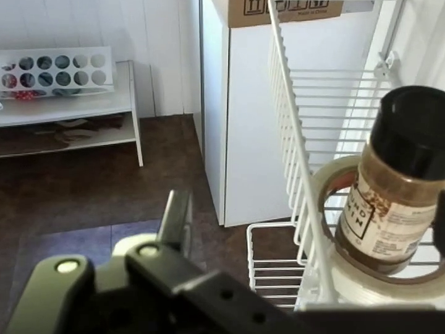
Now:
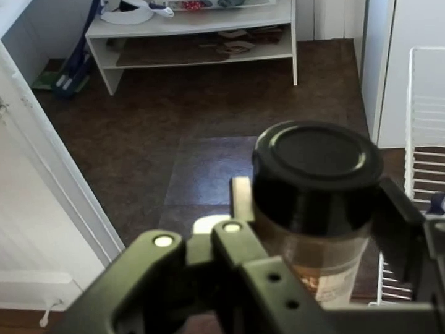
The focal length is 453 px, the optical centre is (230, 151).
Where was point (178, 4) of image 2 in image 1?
[7, 93]
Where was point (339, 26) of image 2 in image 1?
[178, 104]
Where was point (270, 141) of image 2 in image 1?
moved
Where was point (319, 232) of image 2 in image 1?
moved
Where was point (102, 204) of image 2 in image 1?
out of view
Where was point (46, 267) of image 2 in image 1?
out of view
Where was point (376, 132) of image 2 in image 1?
[222, 210]
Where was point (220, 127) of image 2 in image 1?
[66, 219]
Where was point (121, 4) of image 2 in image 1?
out of view
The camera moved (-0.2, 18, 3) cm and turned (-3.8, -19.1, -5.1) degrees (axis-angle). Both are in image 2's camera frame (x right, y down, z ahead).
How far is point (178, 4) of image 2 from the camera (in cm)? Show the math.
Match in image 1: (7, 93)
Lens distortion: small
Without the rotation = (7, 93) rotated by (3.8, 19.1, 5.1) degrees = (179, 57)
Disparity in y = 57 − 4 = 53 px
Pixels from centre = 57 − 151 = -94 px
Depth = (focal length × move down − pixels from centre × move ahead) / disparity = (453 × 18 − (-94) × 3) / 53 = (8154 − (-282)) / 53 = 8436 / 53 = 159.2 cm
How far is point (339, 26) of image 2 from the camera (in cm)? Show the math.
Match in image 1: (178, 104)
Lens distortion: small
Without the rotation = (178, 104) rotated by (3.8, 19.1, 5.1) degrees = (337, 74)
Disparity in y = 74 − 26 = 48 px
Pixels from centre = 74 − 151 = -77 px
Depth = (focal length × move down − pixels from centre × move ahead) / disparity = (453 × 18 − (-77) × 3) / 48 = (8154 − (-231)) / 48 = 8385 / 48 = 174.7 cm
